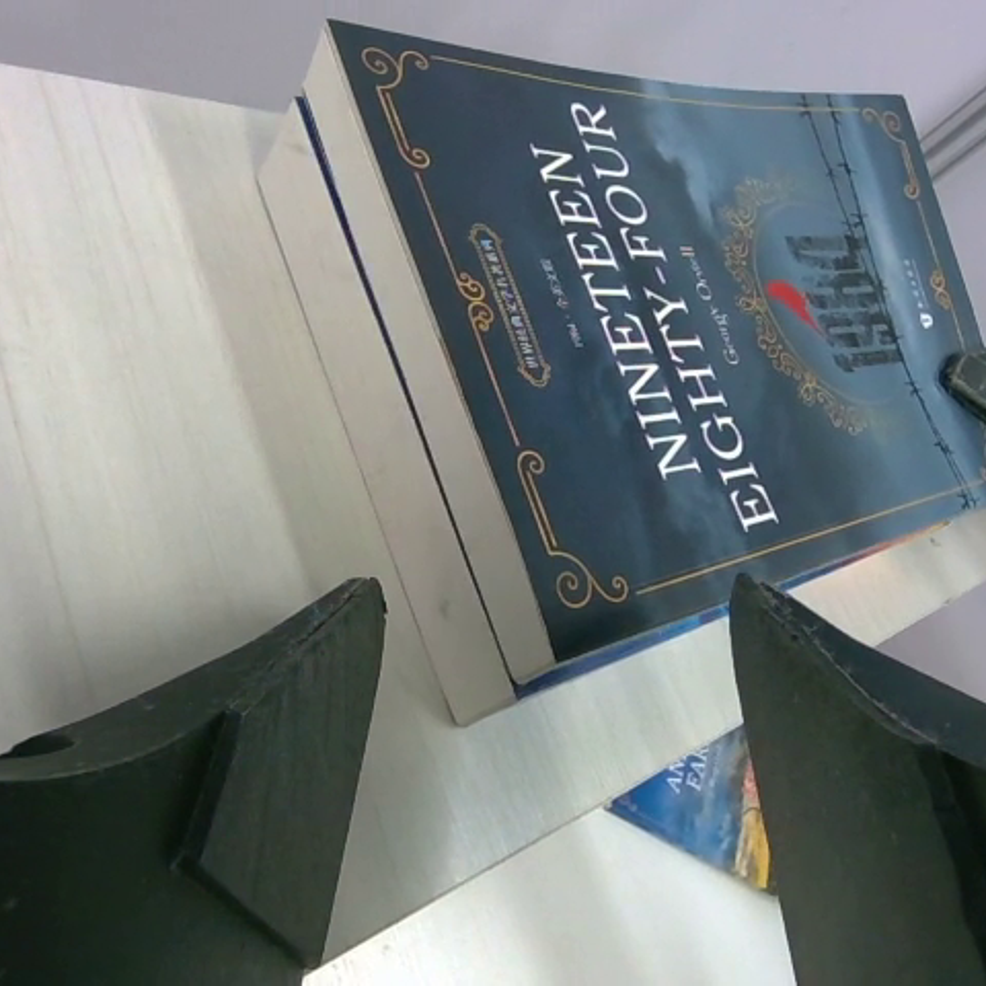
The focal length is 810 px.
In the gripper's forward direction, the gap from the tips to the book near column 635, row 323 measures 2.9 inches.
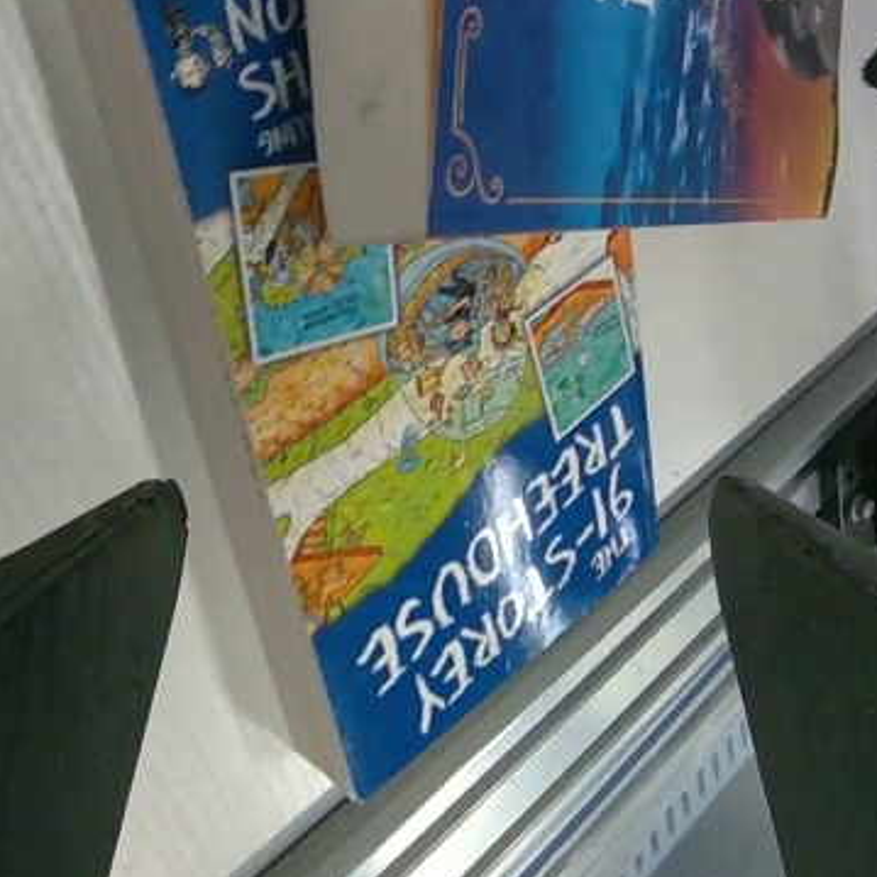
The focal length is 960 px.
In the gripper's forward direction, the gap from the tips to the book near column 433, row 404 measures 2.4 inches.
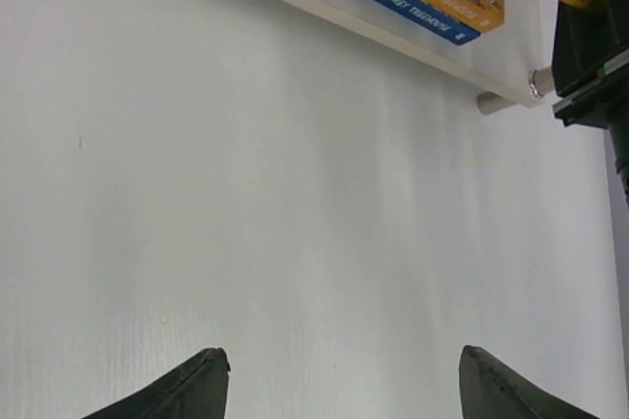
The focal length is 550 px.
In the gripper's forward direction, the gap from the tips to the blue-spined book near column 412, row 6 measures 13.6 inches.
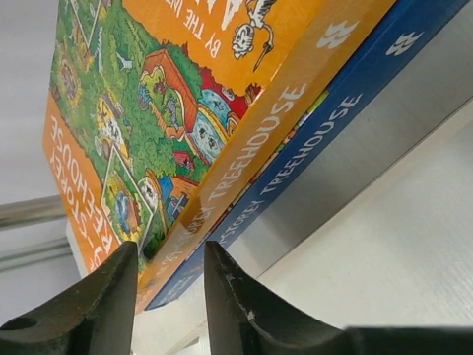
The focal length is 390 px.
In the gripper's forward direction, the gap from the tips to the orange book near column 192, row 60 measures 0.6 inches.
